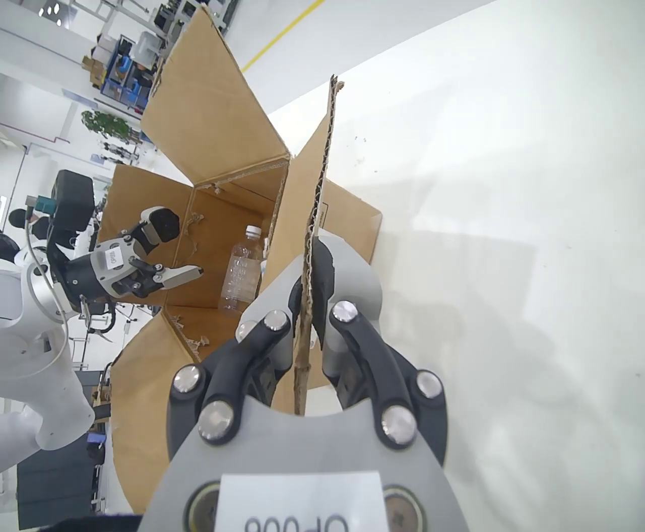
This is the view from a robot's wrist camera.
Taking the point at (438, 41) as the reference, the point at (222, 255) is farther away by 17 cm.
Between the point at (248, 25) and the point at (557, 459), the one lying at greater depth is the point at (248, 25).
The camera is separated from the point at (467, 474) by 20 cm.
Looking at the point at (432, 33) and the point at (547, 262), the camera sits closer to the point at (547, 262).
The Euclidean distance from the point at (547, 262) to the point at (222, 255) measures 46 cm.
A string stretched from the point at (248, 25) to the point at (432, 33) would measure 383 cm.
